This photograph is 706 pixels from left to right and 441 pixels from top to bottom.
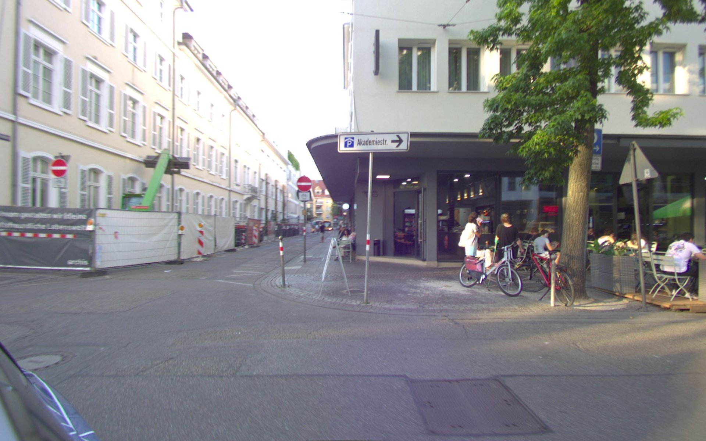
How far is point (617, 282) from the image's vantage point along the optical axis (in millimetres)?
7663

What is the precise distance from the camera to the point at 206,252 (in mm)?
16200

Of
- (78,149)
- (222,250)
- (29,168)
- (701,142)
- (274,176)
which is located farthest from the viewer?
(274,176)

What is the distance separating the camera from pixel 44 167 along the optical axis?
544 inches

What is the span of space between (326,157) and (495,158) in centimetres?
541

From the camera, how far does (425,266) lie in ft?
38.2

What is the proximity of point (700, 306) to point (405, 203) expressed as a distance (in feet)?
47.4

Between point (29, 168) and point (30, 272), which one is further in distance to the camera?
point (29, 168)

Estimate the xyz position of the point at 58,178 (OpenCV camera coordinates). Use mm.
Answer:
(-9344, -1288, 11868)

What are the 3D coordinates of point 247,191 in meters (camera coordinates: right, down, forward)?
(-11.47, -3.06, 41.91)

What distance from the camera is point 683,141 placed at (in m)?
9.34

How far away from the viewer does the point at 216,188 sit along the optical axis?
3181 centimetres

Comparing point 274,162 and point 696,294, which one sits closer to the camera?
point 696,294

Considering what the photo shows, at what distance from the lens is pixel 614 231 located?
1082 cm

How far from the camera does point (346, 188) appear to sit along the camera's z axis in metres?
21.7

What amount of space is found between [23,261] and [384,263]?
35.8ft

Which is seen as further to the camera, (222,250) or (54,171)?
(222,250)

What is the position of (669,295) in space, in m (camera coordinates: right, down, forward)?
(6.14, 1.41, 6.99)

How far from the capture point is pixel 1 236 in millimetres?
10836

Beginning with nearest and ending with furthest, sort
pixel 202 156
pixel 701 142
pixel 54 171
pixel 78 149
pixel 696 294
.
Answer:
pixel 696 294
pixel 701 142
pixel 54 171
pixel 78 149
pixel 202 156

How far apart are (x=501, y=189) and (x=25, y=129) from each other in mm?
17240

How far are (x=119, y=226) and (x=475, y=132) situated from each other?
433 inches

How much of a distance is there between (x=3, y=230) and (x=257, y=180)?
36.4m
